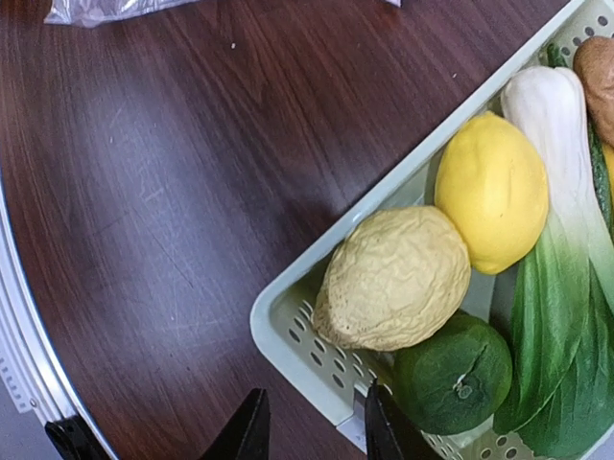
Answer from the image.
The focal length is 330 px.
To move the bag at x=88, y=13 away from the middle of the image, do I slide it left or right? Left.
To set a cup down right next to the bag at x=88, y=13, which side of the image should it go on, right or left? Left.
